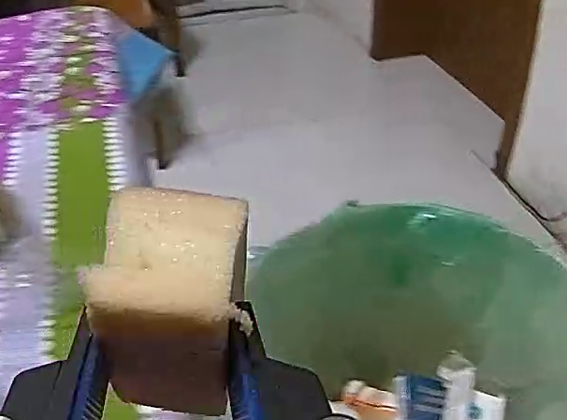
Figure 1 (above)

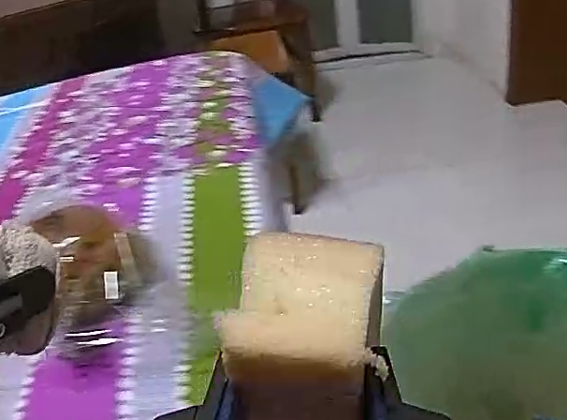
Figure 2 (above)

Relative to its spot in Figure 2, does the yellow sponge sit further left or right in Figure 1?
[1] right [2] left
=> 2
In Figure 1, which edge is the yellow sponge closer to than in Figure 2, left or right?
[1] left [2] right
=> 1
